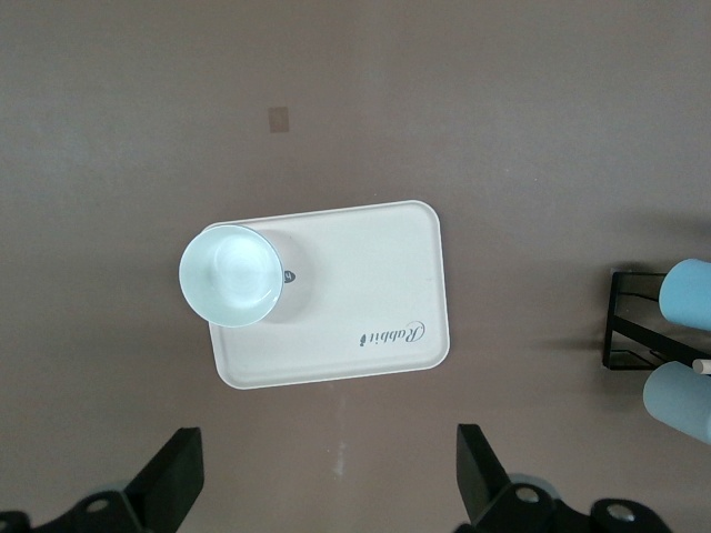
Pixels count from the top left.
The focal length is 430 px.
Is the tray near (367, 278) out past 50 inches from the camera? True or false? false
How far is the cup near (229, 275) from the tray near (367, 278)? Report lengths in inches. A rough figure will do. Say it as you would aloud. seven inches
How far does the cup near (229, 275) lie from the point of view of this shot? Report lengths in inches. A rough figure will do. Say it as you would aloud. twenty-one inches
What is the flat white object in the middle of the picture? A rectangular tray.
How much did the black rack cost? Can't tell from the photo.
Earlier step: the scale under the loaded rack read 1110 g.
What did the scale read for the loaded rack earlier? 1110 g
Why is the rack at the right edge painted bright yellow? It isn't yellow; it's black.
